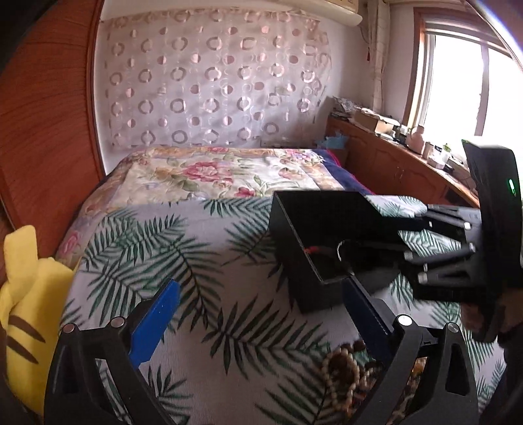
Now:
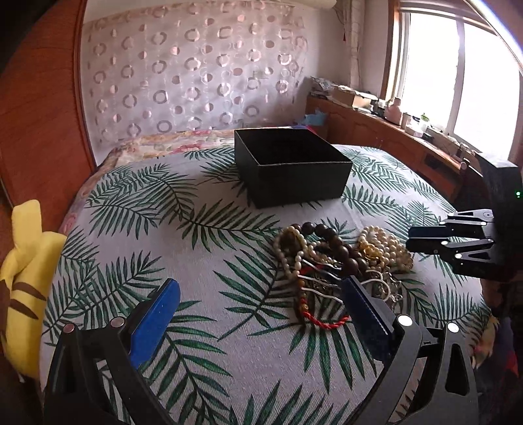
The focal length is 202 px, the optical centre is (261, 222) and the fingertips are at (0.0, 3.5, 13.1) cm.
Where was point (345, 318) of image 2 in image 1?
out of view
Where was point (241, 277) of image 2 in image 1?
[285, 408]
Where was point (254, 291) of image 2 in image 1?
[299, 423]
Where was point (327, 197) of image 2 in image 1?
[376, 289]
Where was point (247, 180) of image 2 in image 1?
[287, 263]
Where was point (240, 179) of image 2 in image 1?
[278, 260]
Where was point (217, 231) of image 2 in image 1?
[254, 349]
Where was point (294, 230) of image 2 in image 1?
[347, 355]
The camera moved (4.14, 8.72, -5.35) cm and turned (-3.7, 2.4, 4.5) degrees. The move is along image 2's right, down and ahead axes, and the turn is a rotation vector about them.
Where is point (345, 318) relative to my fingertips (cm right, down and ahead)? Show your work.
Same point in image 1: out of view, so can't triangulate
Depth ≈ 13.7 cm
Right of the camera ≈ 6.7 cm
Down from the camera ≈ 7.6 cm
Offset = (right, down, depth) - fingertips = (6.7, 7.6, 13.7) - (0.0, 3.5, 13.1) = (6.7, 4.1, 0.6) cm
Between the fingers? no
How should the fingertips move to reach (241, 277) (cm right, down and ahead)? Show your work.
Same point in image 1: (285, 408)
Lens distortion: too large to triangulate
Depth ≈ 16.5 cm
Right of the camera = (x - centre x) × depth / focal length = (241 - 261) × 16.5 / 202 = -1.6 cm
Down from the camera = (y - centre y) × depth / focal length = (277 - 222) × 16.5 / 202 = 4.5 cm
Offset = (right, down, depth) - fingertips = (-1.6, 4.5, 16.5) - (0.0, 3.5, 13.1) = (-1.6, 1.0, 3.4) cm
Between the fingers? no
